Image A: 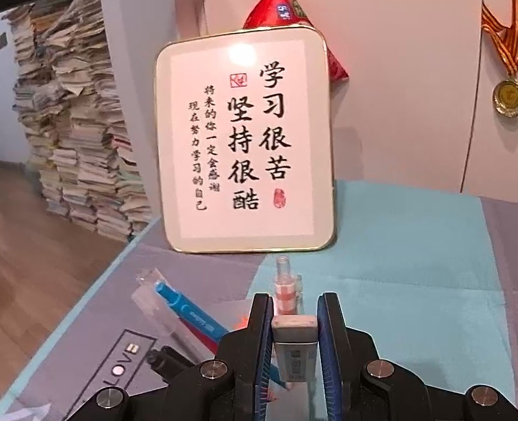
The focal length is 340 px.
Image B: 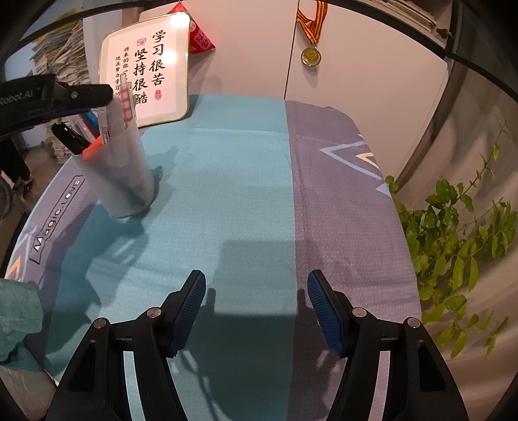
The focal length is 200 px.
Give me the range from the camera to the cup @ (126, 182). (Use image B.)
16.2 cm

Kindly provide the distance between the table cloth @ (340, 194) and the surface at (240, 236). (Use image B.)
13.7 cm

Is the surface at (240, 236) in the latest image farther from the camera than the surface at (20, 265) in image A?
No

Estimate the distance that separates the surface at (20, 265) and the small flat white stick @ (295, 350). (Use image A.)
159.2 cm

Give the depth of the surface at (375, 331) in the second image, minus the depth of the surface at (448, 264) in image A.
-25.9 cm

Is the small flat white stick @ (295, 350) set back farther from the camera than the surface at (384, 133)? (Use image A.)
No

